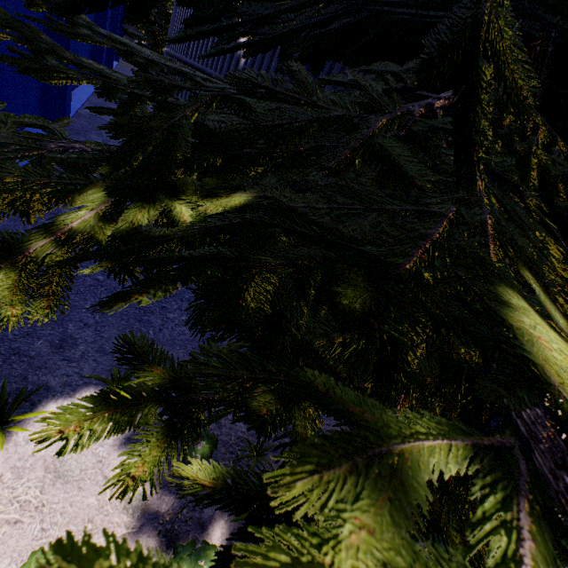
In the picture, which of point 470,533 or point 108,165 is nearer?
point 470,533

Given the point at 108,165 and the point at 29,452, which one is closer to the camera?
the point at 108,165

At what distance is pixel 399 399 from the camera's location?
1.63 meters

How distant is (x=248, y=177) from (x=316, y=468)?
152 centimetres

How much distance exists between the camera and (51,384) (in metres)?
2.51

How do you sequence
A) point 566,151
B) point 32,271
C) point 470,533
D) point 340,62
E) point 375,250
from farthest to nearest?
point 340,62 > point 566,151 > point 32,271 > point 375,250 > point 470,533

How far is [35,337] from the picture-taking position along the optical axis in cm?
279

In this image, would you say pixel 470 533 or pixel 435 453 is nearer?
pixel 470 533

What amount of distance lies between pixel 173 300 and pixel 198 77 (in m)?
2.71

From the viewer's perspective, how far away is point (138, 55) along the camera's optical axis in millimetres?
2326

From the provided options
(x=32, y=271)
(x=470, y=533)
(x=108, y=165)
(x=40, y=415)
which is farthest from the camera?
(x=40, y=415)

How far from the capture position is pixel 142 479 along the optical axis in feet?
3.39

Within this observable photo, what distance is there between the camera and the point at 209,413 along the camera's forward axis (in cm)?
121

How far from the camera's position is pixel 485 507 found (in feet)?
1.54

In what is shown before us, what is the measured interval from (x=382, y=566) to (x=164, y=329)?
3588 millimetres

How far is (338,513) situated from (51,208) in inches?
76.2

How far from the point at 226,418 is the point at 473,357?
241 cm

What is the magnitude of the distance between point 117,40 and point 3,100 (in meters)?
4.61

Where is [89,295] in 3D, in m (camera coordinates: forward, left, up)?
(3.49, 2.40, -0.14)

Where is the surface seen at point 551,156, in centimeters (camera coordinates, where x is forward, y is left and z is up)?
(184, -173, 83)

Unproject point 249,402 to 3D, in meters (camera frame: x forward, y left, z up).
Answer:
(1.25, 0.15, -0.52)

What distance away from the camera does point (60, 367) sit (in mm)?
2662

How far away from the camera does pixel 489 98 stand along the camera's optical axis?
3.43 ft
